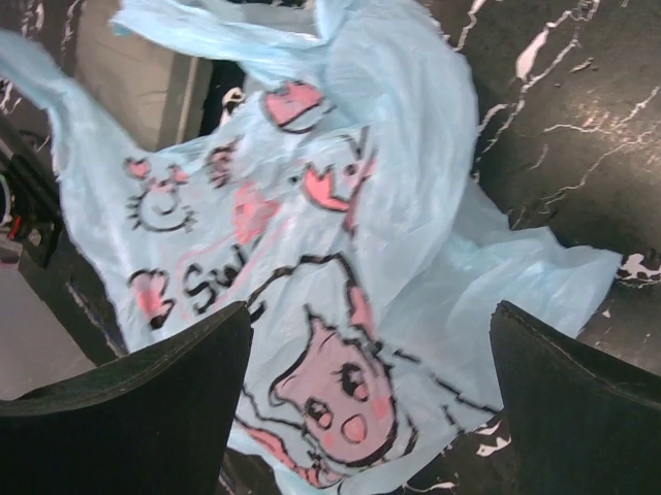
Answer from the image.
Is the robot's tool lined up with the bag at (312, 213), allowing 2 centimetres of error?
no

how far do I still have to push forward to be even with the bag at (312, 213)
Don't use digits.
eight centimetres

